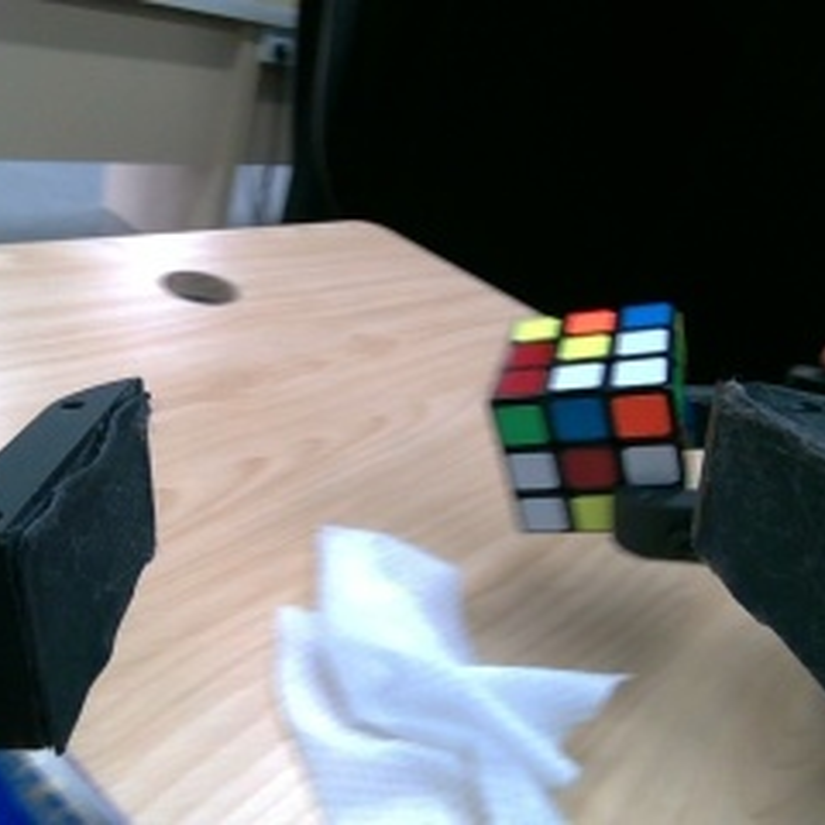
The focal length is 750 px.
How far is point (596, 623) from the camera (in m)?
0.30
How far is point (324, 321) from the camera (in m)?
0.48
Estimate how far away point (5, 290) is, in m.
0.41
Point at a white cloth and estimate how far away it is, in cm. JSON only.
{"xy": [414, 685], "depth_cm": 25.3}
